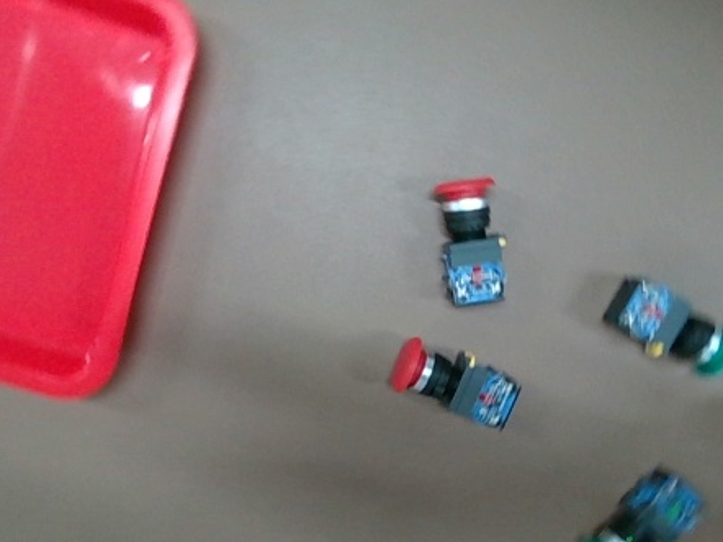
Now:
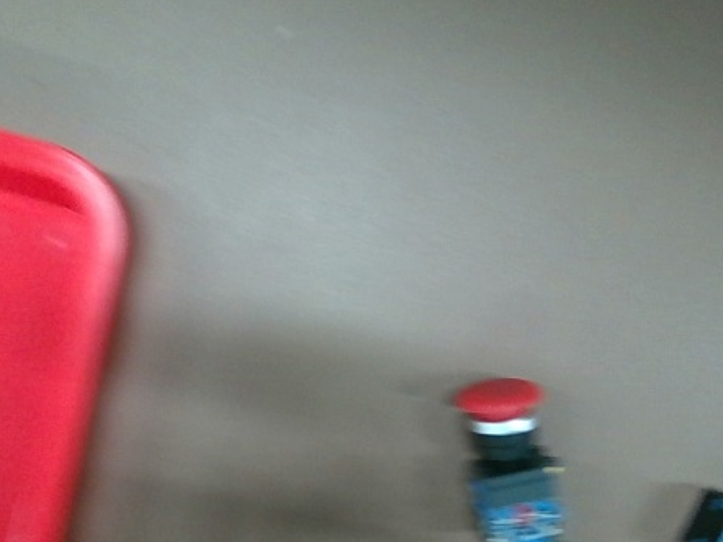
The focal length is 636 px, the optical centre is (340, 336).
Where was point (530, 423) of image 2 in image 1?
[484, 202]
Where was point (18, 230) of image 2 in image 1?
[121, 51]
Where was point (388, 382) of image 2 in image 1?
[383, 179]
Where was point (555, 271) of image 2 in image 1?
[513, 99]
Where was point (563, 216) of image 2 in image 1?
[521, 58]
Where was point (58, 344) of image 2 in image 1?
[145, 138]
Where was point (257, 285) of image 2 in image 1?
[290, 100]
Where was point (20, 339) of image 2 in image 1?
[118, 133]
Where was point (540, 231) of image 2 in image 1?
[503, 68]
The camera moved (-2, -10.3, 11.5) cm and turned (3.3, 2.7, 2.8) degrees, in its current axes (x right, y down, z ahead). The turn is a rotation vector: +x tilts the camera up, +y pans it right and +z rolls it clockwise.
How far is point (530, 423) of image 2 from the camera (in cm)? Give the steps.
In image 1: (484, 202)
Lens distortion: small
With the camera's turn undone = (484, 202) rotated by (-3.3, -2.7, -2.8) degrees = (446, 235)
Parallax in y = 235 - 423 = -188 px
Pixels from centre = 235 - 336 = -101 px
Depth = (focal length * move down - pixels from centre * move ahead) / parallax = (636 * (-10.3) - (-101) * 11.5) / (-188) = (-6550.8 - (-1161.5)) / (-188) = -5389.3 / (-188) = 28.7 cm
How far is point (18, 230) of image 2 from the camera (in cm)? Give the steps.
In image 1: (121, 51)
Lens distortion: small
With the camera's turn undone = (121, 51) rotated by (-3.3, -2.7, -2.8) degrees = (80, 101)
Parallax in y = 101 - 230 = -129 px
Pixels from centre = 101 - 336 = -235 px
Depth = (focal length * move down - pixels from centre * move ahead) / parallax = (636 * (-10.3) - (-235) * 11.5) / (-129) = (-6550.8 - (-2702.5)) / (-129) = -3848.3 / (-129) = 29.8 cm
